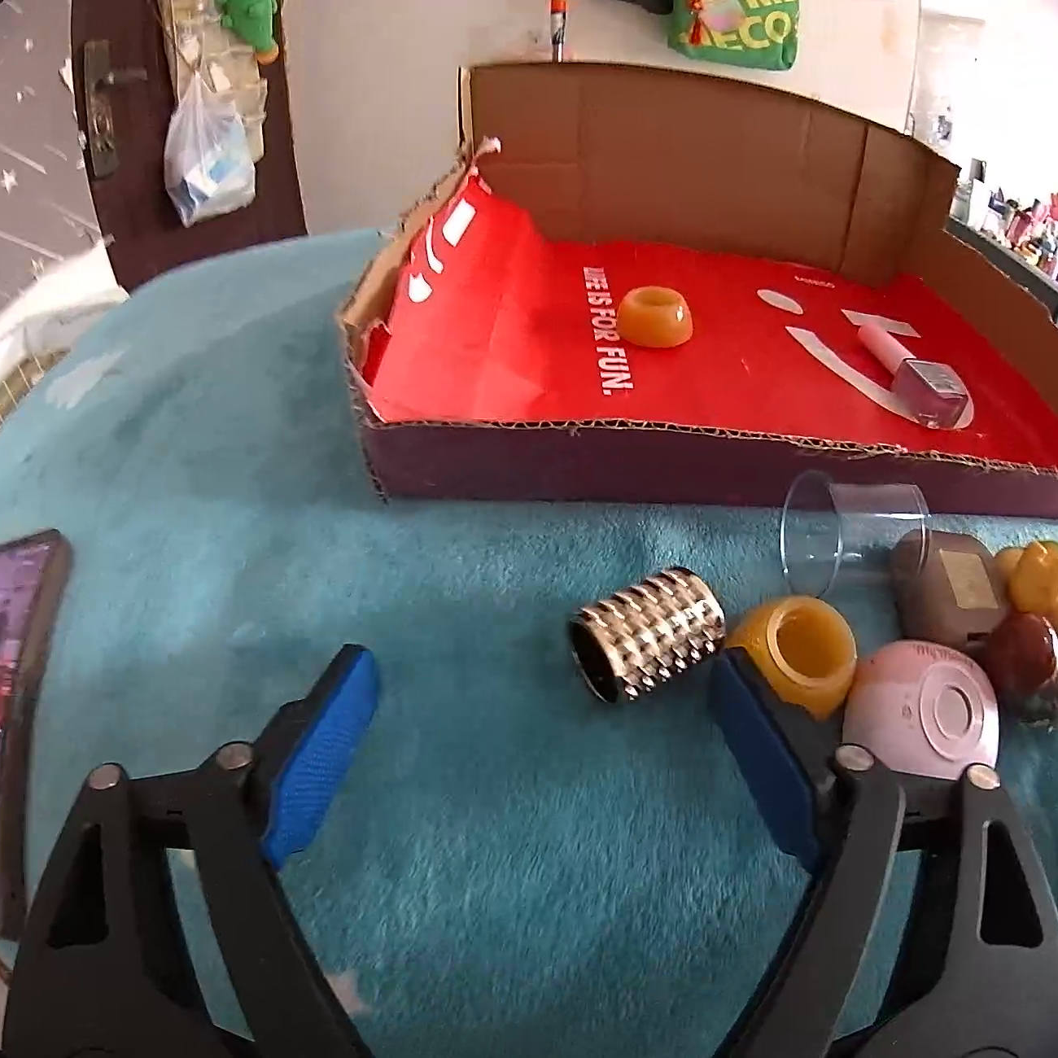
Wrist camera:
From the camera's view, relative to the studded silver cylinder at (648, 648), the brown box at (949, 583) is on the right.
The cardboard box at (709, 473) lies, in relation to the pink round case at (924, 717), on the left side of it in the image.
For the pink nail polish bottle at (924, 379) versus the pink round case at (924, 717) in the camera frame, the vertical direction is up.
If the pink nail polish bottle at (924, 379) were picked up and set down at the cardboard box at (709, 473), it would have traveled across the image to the left.
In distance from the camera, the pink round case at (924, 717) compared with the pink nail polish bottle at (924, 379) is closer.
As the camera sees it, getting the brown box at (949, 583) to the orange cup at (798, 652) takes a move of 62 millimetres left, 14 millimetres down and 5 millimetres back.
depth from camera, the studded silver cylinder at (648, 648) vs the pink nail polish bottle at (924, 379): closer
